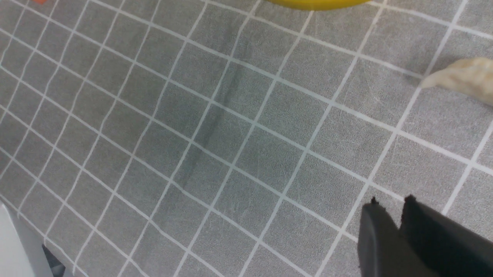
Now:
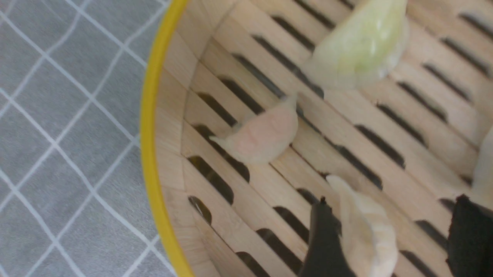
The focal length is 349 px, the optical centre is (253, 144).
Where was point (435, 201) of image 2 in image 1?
out of view
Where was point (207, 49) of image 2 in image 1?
out of view
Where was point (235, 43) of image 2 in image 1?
out of view
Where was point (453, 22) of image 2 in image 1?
out of view
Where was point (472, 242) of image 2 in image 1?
on the gripper
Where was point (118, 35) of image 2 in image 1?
out of view
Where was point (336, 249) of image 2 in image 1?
on the gripper
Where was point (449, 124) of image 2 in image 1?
out of view
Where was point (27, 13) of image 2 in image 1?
out of view
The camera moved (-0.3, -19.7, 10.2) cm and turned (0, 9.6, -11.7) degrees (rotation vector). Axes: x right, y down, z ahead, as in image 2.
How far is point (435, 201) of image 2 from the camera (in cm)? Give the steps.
Match in image 1: out of view, so can't triangulate
Depth ≈ 15.0 cm
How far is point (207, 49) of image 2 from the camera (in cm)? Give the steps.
Match in image 1: out of view, so can't triangulate
Depth ≈ 17.9 cm
